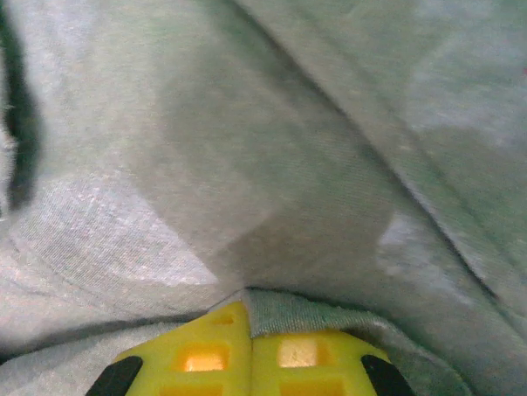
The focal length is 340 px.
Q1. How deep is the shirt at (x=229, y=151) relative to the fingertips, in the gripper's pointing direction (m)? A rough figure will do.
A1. about 0.01m

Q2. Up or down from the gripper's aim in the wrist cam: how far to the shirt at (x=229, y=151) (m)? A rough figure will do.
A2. 0.04m up

